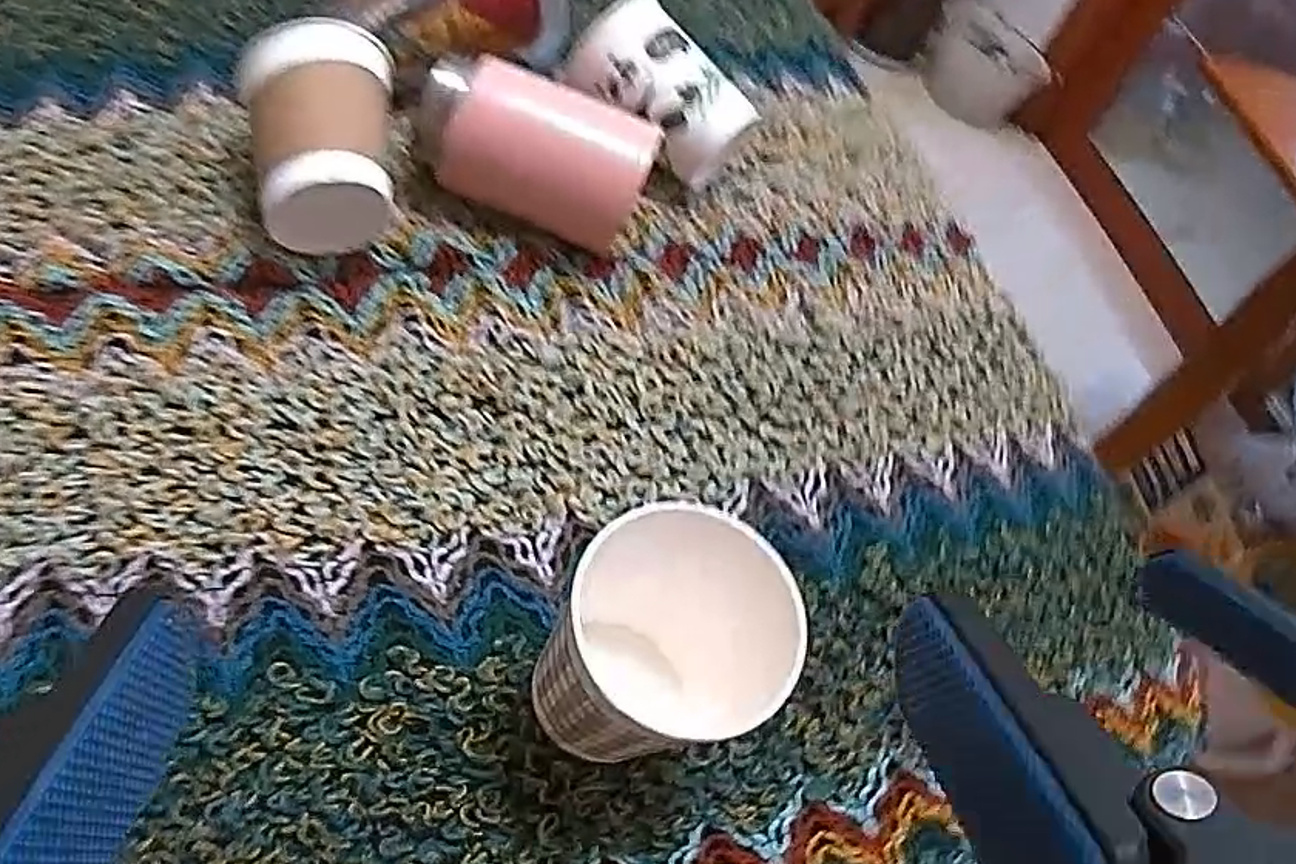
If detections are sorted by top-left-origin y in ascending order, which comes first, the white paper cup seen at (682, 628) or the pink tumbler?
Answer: the pink tumbler
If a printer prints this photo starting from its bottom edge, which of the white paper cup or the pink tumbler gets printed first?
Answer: the white paper cup
